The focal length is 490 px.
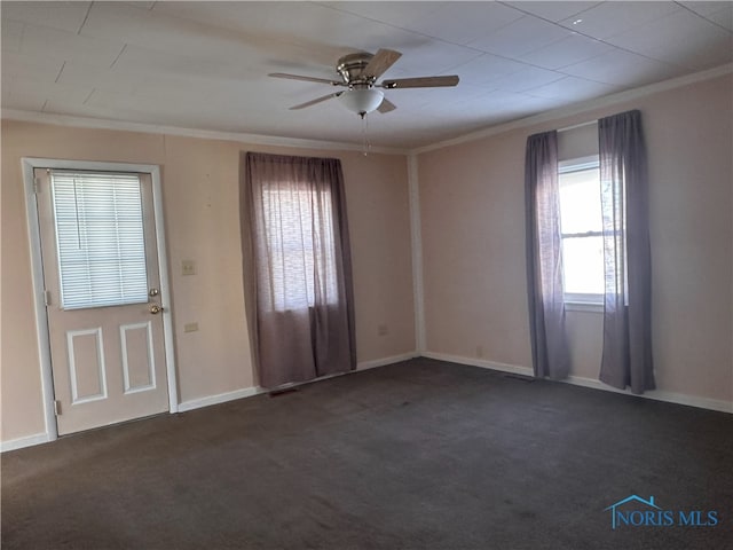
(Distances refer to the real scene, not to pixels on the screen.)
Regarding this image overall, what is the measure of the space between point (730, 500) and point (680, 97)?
2.84 metres

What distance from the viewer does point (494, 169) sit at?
5.10 metres

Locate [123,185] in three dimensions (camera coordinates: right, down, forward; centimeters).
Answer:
(-205, -76, 414)

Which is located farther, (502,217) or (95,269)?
(502,217)

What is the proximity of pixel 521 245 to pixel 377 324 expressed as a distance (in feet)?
6.12

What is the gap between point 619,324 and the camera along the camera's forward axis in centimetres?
406

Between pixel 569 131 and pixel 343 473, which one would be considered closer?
pixel 343 473

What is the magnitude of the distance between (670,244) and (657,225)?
0.18 m

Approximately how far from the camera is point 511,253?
503 centimetres

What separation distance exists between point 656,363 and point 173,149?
446 cm

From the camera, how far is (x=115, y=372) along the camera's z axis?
4090 mm

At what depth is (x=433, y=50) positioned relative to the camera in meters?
2.91

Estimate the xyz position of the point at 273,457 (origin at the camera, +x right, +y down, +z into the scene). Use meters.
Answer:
(-0.62, 1.22, 3.30)

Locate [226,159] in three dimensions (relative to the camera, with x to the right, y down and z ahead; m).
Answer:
(-1.33, -1.09, 4.67)

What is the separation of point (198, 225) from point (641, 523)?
3.94 metres

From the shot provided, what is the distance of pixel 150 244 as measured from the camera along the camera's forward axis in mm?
4270

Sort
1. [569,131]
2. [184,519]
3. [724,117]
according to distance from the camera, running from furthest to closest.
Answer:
[569,131] > [724,117] > [184,519]

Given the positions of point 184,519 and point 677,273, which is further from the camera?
point 677,273

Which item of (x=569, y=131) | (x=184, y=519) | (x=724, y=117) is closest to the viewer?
(x=184, y=519)

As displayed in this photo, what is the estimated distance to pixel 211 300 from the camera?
15.1 ft

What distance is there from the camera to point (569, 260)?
15.1 feet

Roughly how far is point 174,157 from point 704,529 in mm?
4461

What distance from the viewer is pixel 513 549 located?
85.2 inches
